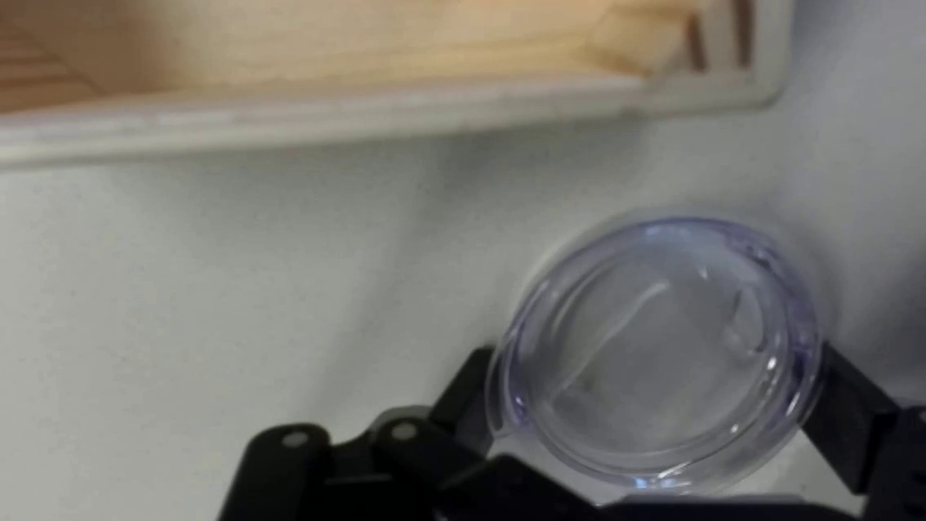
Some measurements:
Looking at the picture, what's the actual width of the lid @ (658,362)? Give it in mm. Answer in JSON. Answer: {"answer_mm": 75}
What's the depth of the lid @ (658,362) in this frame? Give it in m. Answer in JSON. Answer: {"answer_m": 0.159}
